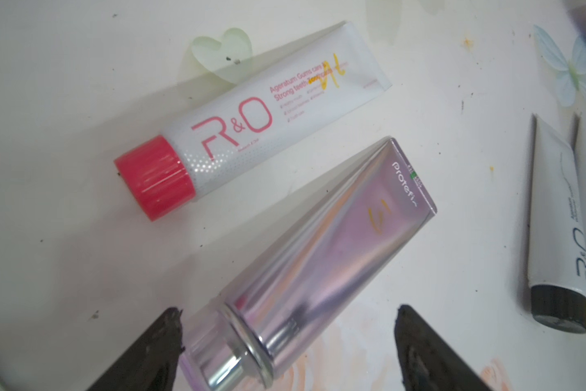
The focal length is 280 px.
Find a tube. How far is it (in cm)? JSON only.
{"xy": [293, 314], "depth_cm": 12.3}
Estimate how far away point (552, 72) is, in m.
0.26
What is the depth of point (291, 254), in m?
0.13
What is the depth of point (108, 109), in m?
0.12
